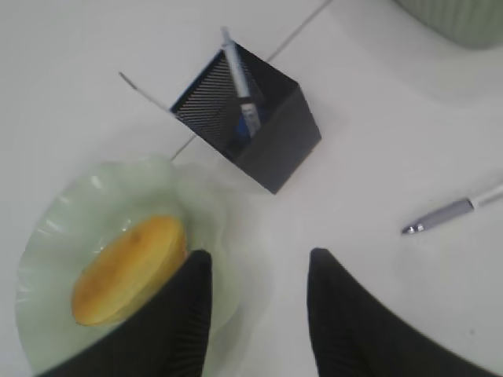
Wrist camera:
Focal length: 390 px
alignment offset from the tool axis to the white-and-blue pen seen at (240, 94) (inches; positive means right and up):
[-0.5, 0.9]
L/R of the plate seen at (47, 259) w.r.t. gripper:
left
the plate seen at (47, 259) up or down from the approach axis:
down
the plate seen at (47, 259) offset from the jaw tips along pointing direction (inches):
8.2
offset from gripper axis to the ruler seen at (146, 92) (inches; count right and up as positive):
[-4.8, 0.1]
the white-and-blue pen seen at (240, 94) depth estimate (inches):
11.8
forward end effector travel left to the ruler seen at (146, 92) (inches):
13.4
